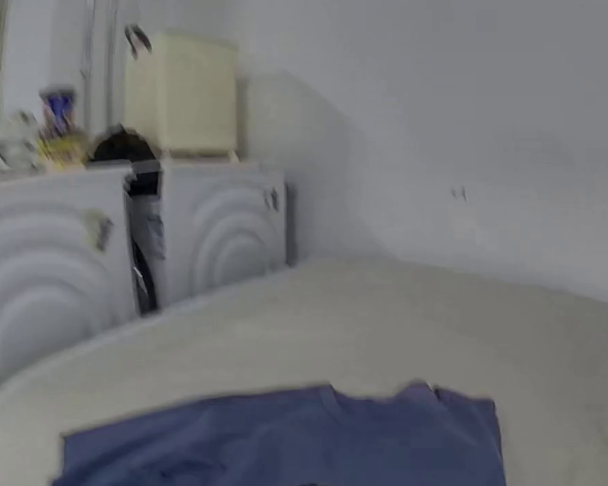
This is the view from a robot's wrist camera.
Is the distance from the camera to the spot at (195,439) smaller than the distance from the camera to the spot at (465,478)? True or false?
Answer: False
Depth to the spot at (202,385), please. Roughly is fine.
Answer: Approx. 51 centimeters
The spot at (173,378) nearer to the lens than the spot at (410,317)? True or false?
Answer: True
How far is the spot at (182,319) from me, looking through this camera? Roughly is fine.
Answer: Approx. 75 centimeters
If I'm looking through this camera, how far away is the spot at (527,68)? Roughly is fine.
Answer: Approx. 104 centimeters
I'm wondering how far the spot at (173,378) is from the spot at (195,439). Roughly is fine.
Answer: Approx. 18 centimeters
